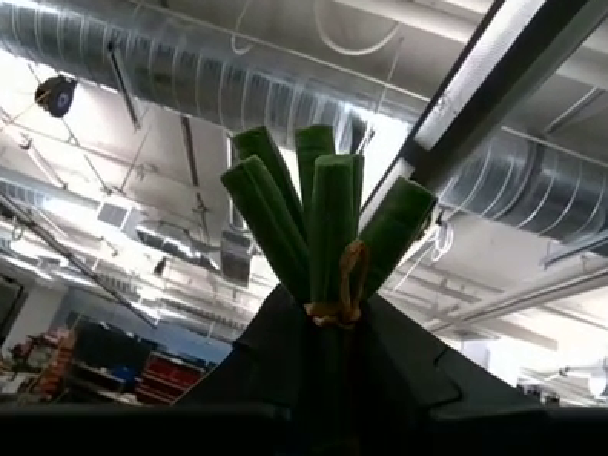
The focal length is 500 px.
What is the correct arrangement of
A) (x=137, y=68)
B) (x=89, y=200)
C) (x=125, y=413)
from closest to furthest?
(x=125, y=413)
(x=137, y=68)
(x=89, y=200)

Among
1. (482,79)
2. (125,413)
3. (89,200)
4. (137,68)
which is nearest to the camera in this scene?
(125,413)

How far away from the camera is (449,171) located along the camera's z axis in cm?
177.8

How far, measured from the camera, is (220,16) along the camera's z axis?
241.0 cm

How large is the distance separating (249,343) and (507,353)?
5.48 meters

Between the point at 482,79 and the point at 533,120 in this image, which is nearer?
the point at 482,79

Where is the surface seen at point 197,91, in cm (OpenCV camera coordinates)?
(-49.0, -62.4, 225.0)

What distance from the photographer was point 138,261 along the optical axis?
5.29 metres

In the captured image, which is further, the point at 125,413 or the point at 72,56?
the point at 72,56

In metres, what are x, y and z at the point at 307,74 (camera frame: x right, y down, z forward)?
(0.014, -0.664, 2.146)

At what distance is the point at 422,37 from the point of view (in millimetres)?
2210

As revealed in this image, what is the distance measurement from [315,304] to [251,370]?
2.8 cm

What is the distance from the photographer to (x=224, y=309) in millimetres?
5309

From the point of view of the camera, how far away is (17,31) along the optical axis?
7.393ft

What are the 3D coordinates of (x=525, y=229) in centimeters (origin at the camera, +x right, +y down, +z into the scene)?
(111.8, 0.8, 254.0)

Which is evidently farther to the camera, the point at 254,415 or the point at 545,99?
the point at 545,99

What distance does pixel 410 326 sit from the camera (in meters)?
0.08

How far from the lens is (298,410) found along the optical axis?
61 mm

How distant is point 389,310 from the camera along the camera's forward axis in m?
0.09

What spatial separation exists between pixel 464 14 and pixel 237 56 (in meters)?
0.94

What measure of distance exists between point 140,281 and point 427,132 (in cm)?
425.7

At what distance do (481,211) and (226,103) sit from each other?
4.430ft

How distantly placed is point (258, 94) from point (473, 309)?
10.328 ft
